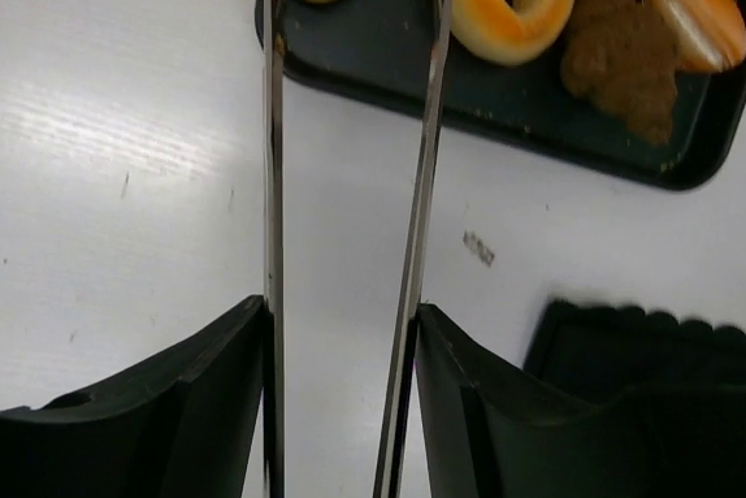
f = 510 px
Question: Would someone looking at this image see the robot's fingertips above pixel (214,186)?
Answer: no

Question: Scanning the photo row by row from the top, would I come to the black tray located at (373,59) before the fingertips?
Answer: yes

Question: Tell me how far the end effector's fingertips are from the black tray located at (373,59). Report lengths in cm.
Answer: 22

